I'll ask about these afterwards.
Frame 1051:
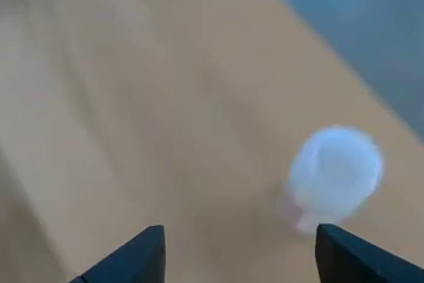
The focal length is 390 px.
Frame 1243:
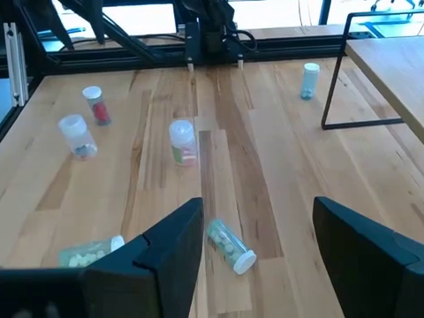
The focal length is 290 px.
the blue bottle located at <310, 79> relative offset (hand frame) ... Right: 12 cm, then up: 1 cm, then forward: 43 cm
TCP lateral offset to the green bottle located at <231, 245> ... Left: 2 cm
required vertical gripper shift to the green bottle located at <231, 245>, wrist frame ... Down: 14 cm
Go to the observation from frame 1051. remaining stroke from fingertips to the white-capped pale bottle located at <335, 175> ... 5 cm
